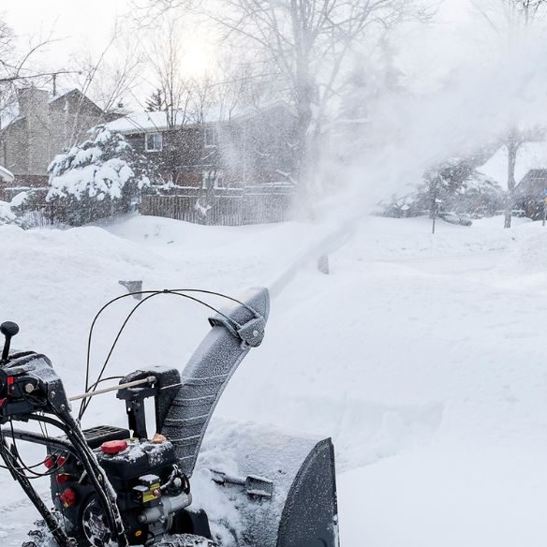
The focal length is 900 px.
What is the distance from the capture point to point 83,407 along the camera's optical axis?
344 cm

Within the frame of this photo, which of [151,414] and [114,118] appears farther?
[114,118]

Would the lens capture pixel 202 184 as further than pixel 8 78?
Yes

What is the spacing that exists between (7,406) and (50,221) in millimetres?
23443

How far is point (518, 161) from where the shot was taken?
88.9 ft

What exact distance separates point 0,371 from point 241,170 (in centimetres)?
2658

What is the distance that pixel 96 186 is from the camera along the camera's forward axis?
25995mm

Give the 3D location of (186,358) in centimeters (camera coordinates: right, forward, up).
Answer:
(-91, 937, -89)

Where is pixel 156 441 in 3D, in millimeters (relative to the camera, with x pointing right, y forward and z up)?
(-441, 3341, -637)

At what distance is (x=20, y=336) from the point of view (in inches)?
376

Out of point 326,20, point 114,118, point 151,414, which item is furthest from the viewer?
point 114,118

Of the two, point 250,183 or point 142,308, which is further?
point 250,183

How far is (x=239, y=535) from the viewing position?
364 cm

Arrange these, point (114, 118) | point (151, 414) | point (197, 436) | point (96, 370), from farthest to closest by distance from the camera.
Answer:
1. point (114, 118)
2. point (96, 370)
3. point (151, 414)
4. point (197, 436)

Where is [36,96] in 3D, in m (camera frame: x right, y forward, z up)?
(-11.49, 43.31, 8.54)

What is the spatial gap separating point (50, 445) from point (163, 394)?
59cm

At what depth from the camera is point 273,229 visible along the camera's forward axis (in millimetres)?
23374

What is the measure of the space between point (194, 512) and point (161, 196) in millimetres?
25288

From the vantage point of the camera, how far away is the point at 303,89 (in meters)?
17.7

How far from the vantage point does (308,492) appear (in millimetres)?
3726

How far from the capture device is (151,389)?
3490 millimetres

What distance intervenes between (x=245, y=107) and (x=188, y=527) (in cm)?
1789

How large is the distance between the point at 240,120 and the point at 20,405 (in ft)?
71.6
